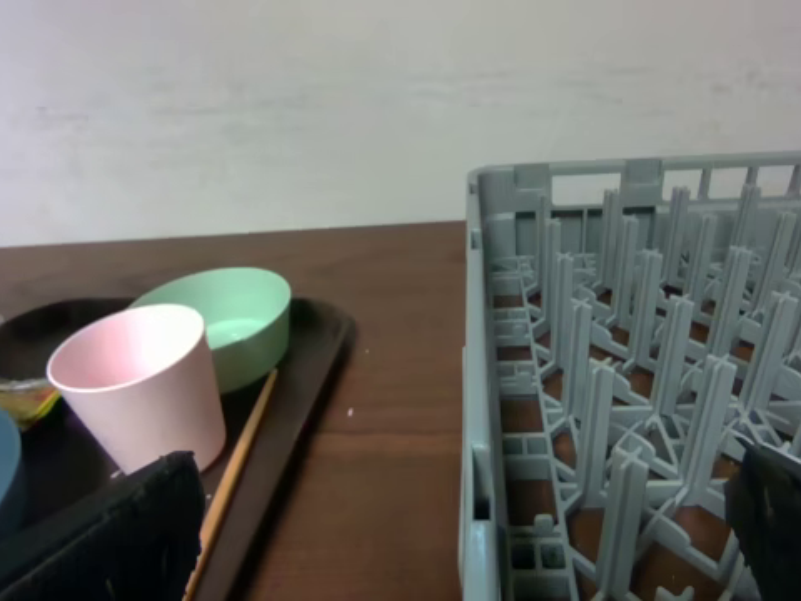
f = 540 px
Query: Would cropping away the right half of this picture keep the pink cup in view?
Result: Yes
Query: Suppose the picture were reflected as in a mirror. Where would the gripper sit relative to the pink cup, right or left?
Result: Left
